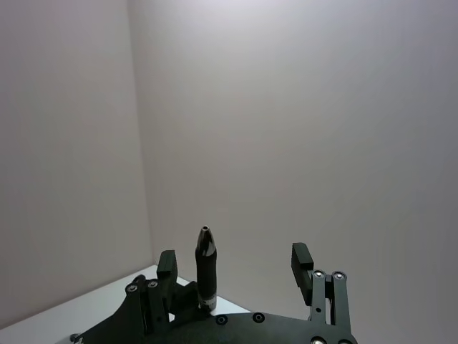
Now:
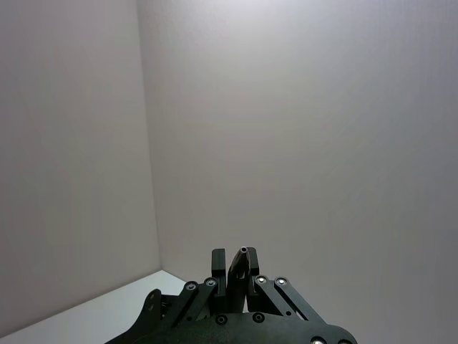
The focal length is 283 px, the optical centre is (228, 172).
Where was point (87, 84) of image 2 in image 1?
[78, 79]
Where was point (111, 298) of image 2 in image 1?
[103, 293]
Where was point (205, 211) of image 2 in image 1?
[196, 206]
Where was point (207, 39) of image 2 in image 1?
[197, 36]
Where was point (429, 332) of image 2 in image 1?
[408, 319]
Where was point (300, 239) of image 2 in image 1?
[288, 232]
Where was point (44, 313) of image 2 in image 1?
[35, 308]
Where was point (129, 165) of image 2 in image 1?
[120, 160]
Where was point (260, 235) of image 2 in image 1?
[249, 229]
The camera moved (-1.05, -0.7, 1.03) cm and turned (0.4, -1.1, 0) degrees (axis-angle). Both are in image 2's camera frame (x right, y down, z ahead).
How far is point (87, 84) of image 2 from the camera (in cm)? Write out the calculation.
In image 1: (78, 79)
Lens distortion: small
Without the rotation = (78, 79) rotated by (-0.4, 1.1, 0) degrees = (85, 82)
Shift in x = 85 − 87 = -2 px, too small to triangulate
Estimated depth ≈ 77.0 cm
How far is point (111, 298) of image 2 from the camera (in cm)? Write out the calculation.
In image 1: (103, 293)
Lens distortion: small
Without the rotation = (103, 293) rotated by (-0.4, 1.1, 0) degrees = (109, 294)
Shift in y = 294 − 298 = -4 px, too small to triangulate
Estimated depth ≈ 81.1 cm
